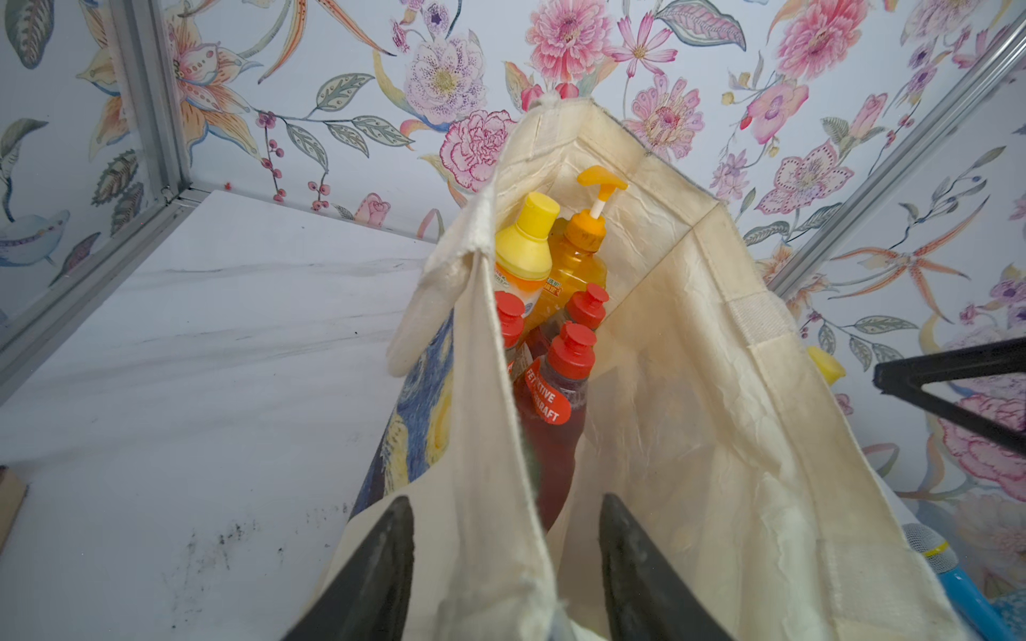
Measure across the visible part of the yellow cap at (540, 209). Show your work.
Real span: about 3.1 cm
Edge pixels: (530, 235), (546, 195)
Apparent span = sqrt((546 - 530)^2 + (235 - 195)^2) = 43 px
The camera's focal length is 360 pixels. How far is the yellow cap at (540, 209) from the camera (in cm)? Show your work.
Distance = focal length * real span / apparent span = 360 * 3.1 / 43 = 26.0 cm
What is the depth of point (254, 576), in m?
0.252
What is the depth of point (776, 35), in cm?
55.7
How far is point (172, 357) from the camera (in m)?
0.336
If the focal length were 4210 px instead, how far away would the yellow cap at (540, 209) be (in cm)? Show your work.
Distance = focal length * real span / apparent span = 4210 * 3.1 / 43 = 303.5 cm
